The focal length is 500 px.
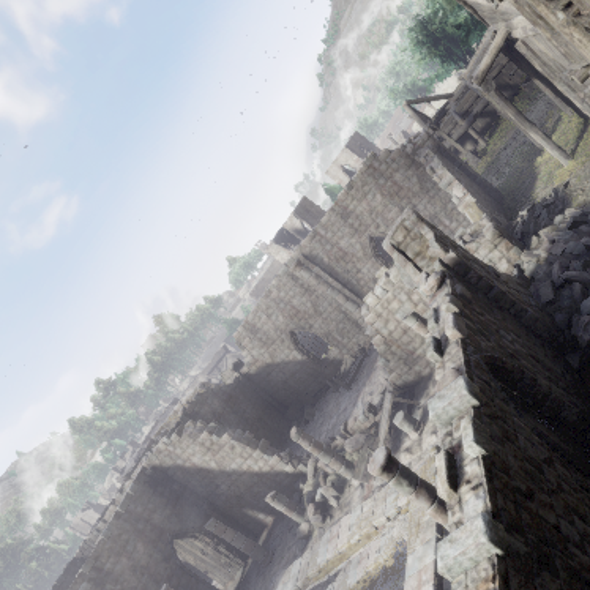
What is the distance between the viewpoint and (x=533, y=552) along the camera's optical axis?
18.7ft

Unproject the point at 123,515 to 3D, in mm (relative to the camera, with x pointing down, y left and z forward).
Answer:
(10127, 7810, 24484)

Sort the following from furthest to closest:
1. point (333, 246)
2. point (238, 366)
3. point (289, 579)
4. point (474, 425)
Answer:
1. point (238, 366)
2. point (333, 246)
3. point (289, 579)
4. point (474, 425)

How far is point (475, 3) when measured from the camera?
18.9 m

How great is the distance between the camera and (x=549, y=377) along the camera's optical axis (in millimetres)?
10702

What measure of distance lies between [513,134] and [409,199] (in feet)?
33.7

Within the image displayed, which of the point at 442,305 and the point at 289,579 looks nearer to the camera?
the point at 442,305

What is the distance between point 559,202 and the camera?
18.8 metres

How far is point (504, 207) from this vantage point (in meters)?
25.5

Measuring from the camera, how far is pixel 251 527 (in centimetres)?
2693

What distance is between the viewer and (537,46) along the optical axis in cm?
1732

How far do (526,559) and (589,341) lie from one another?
26.2ft

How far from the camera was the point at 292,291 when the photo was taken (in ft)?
102

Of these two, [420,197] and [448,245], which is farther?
[420,197]

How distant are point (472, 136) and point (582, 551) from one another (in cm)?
3636

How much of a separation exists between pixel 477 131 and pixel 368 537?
2935 cm

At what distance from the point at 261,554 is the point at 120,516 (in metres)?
6.74

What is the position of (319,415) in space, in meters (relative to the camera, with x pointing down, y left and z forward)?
(7.18, -1.61, 30.71)

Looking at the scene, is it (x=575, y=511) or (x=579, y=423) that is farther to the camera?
(x=579, y=423)

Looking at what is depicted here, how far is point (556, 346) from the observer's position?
12438 mm

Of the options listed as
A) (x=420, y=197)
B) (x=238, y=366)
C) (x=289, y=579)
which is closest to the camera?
(x=289, y=579)

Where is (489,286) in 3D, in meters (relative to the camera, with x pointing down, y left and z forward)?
(-0.24, -4.85, 12.17)

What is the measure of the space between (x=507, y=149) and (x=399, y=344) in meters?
18.4
